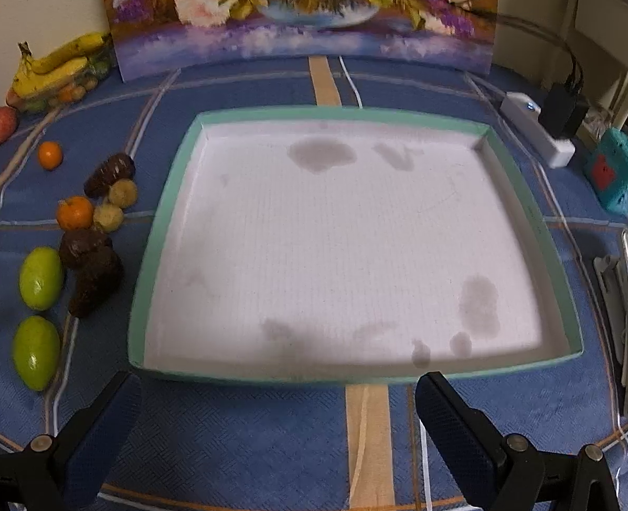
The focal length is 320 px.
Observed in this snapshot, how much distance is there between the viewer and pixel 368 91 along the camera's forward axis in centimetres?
33.6

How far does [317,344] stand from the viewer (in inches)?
7.32

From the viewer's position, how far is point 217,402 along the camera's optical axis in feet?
0.540

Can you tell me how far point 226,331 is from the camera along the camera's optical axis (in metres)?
0.188

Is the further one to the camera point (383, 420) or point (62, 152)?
point (62, 152)

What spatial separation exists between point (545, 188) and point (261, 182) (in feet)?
0.956

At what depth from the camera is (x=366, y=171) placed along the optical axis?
26.6 cm

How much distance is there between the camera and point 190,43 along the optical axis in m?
0.368

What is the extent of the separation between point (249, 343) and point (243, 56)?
0.407 m

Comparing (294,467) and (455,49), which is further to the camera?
(455,49)

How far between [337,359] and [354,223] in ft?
0.328

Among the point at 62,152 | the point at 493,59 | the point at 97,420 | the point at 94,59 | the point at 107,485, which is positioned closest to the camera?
the point at 97,420

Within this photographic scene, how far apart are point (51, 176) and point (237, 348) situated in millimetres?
307

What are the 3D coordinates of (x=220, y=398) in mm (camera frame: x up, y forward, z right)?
(-82, 166, -53)

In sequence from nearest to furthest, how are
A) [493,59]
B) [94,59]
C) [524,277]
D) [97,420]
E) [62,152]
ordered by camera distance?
1. [97,420]
2. [524,277]
3. [62,152]
4. [94,59]
5. [493,59]

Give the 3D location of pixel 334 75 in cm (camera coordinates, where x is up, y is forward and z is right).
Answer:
(22.5, 35.9, 3.1)

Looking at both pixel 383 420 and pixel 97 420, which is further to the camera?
pixel 383 420

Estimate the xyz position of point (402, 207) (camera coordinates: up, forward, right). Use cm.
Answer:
(3.8, 24.5, 7.0)

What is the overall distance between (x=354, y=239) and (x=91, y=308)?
19.4 centimetres

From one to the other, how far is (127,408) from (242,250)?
0.489 feet

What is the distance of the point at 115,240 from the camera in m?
0.224

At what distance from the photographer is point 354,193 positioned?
9.90 inches

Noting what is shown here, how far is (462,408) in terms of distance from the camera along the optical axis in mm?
78
